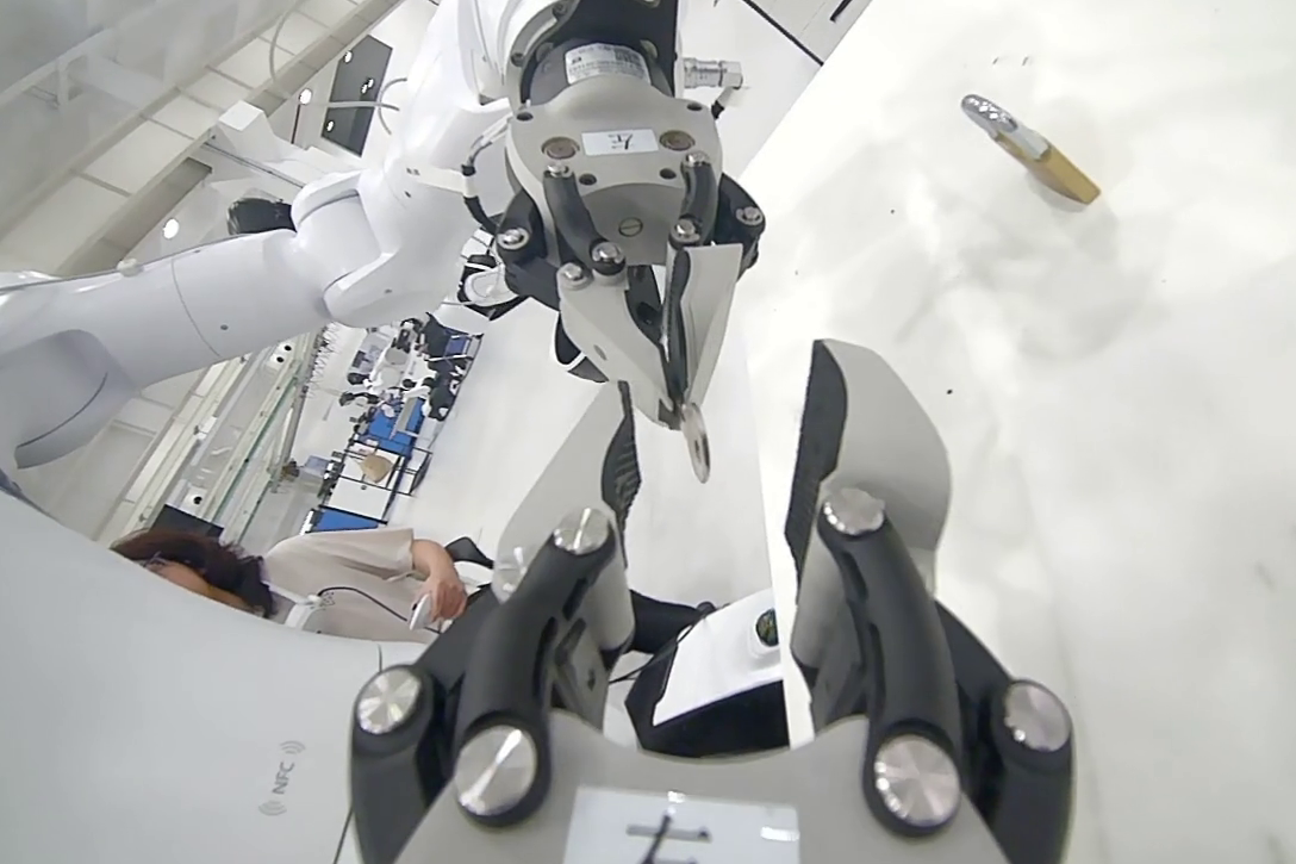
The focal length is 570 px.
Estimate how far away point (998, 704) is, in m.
0.066
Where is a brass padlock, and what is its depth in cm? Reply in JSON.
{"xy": [1032, 147], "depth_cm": 22.8}
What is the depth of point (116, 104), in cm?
383.1
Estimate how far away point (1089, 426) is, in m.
0.204
